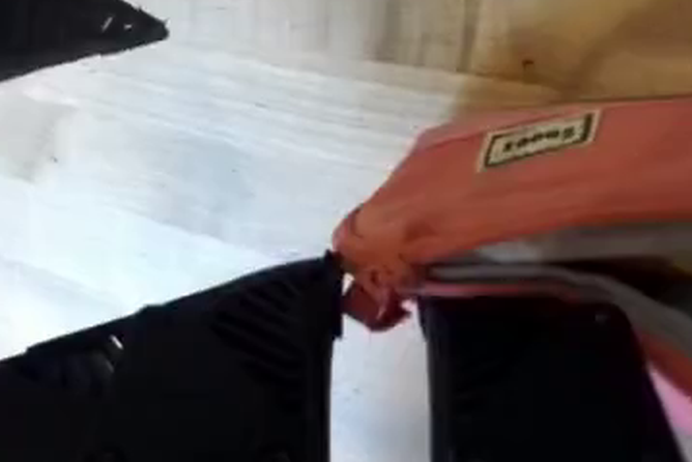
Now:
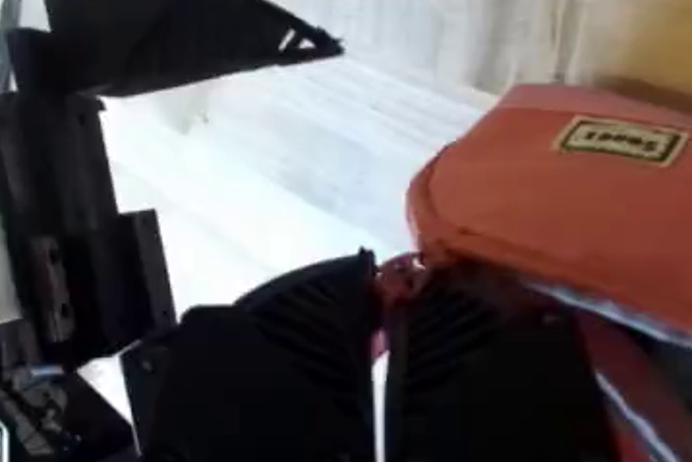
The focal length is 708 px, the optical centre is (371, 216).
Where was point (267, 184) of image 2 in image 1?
[135, 221]
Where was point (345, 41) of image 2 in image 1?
[218, 36]
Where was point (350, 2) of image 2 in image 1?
out of view
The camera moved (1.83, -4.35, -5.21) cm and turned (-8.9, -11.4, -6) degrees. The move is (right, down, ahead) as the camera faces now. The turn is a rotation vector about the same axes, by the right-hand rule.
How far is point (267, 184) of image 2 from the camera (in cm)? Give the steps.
Same point in image 1: (135, 221)
Lens distortion: small
With the camera's turn undone = (135, 221) rotated by (8.9, 11.4, 6) degrees = (288, 95)
Disparity in y = 95 - 184 = -89 px
Pixels from centre = 95 - 216 = -121 px
Depth = (focal length × move down - pixels from centre × move ahead) / disparity = (708 × (-4.35) - (-121) × (-5.21)) / (-89) = (-3079.8 - 630.41) / (-89) = -3710.21 / (-89) = 41.7 cm
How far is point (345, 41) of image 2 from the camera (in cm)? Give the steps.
Same point in image 1: (218, 36)
Lens distortion: small
With the camera's turn undone = (218, 36) rotated by (8.9, 11.4, 6) degrees = (383, -90)
Disparity in y = -90 - 41 = -131 px
Pixels from centre = -90 - 216 = -306 px
Depth = (focal length × move down - pixels from centre × move ahead) / disparity = (708 × (-4.35) - (-306) × (-5.21)) / (-131) = (-3079.8 - 1594.26) / (-131) = -4674.06 / (-131) = 35.7 cm
